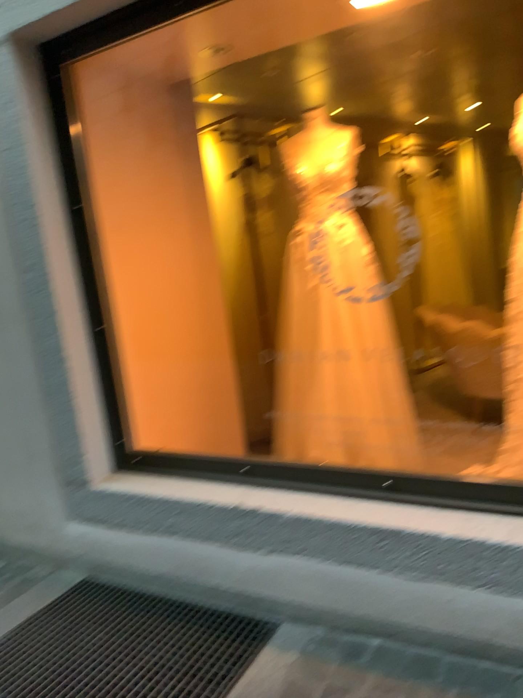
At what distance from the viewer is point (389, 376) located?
105 inches

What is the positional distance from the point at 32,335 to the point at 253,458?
39.9 inches

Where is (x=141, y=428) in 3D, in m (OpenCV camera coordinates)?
(-0.52, 0.38, 2.54)

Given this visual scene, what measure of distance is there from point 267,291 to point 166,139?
1319 mm

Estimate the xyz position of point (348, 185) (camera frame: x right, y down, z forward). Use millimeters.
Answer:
(401, -707, 2639)

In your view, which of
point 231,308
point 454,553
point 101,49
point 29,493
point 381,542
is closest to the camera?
point 454,553

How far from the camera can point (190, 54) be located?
232cm

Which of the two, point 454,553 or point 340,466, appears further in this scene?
point 340,466

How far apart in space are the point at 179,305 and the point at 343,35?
5.28 ft

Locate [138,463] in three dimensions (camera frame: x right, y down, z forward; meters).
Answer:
(-0.50, 0.50, 2.38)

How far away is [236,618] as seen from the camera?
1.97m

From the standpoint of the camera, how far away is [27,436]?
8.11 ft

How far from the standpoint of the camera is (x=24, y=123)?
7.11 feet

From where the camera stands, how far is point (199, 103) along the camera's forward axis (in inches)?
119

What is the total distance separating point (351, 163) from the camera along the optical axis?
2.66 meters

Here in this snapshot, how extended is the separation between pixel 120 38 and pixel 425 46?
181 cm

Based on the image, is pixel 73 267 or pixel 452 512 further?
pixel 73 267

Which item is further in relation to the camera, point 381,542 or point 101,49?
point 101,49

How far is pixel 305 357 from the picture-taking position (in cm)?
270

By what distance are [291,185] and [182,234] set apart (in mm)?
572

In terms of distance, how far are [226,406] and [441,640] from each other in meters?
1.70

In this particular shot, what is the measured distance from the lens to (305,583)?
1874mm

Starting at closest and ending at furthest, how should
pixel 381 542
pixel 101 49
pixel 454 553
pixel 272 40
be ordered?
pixel 454 553 → pixel 381 542 → pixel 101 49 → pixel 272 40
